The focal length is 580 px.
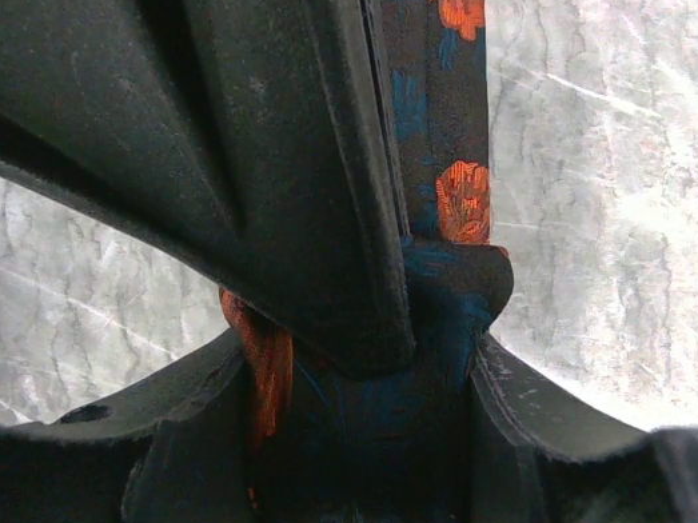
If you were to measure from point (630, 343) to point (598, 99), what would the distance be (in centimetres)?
6.7

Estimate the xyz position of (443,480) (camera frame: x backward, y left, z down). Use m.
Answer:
(-0.106, -0.018, 0.040)

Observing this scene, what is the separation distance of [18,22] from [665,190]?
148mm

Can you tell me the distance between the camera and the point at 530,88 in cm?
15.5

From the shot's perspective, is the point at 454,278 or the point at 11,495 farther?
the point at 454,278

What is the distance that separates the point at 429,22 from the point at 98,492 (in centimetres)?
13.0

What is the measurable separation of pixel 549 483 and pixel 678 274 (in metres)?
0.109

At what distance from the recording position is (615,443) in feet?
0.212

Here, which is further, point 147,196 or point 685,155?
point 685,155

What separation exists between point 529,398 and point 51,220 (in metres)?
0.142

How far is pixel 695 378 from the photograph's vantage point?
14.7 centimetres

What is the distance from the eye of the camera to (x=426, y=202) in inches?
5.78

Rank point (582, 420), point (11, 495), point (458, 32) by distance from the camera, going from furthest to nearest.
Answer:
point (458, 32), point (582, 420), point (11, 495)

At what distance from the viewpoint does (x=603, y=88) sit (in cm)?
15.2

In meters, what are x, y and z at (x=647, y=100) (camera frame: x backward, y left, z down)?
(-0.151, -0.082, -0.044)

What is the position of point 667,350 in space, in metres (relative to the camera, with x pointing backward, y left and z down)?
(-0.148, -0.085, 0.024)

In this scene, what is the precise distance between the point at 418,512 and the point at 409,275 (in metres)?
0.044

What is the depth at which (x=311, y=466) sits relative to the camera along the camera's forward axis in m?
0.110

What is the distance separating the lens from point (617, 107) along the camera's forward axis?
152 mm

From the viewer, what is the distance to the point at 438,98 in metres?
0.147

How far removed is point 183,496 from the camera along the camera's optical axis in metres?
0.085

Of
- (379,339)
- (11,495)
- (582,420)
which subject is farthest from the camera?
(379,339)

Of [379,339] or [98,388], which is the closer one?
[379,339]
